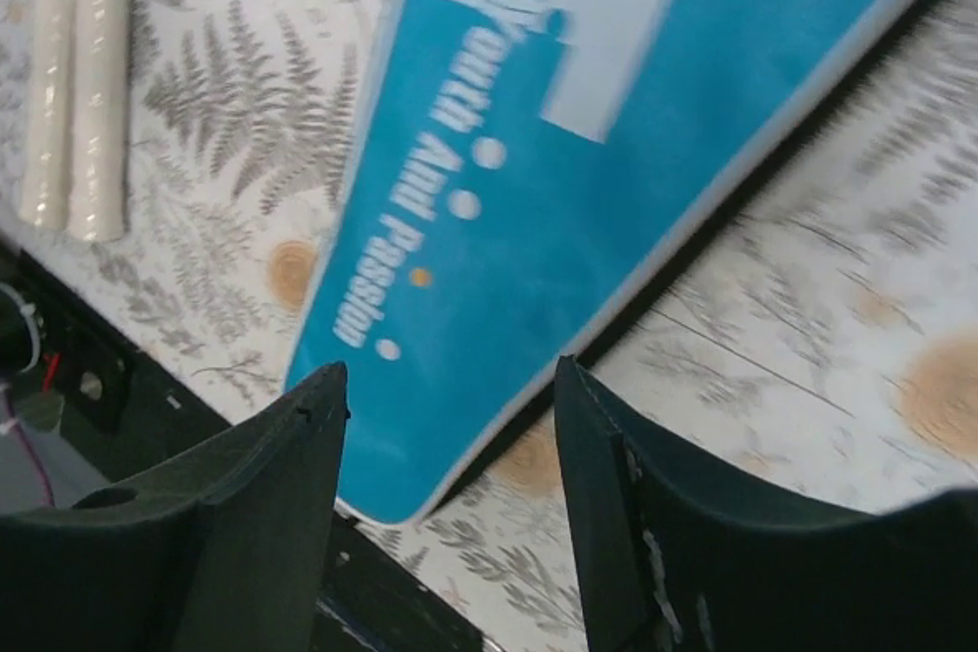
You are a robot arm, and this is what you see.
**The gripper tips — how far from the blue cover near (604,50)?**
approximately 14.2cm

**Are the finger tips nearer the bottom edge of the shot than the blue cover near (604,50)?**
yes

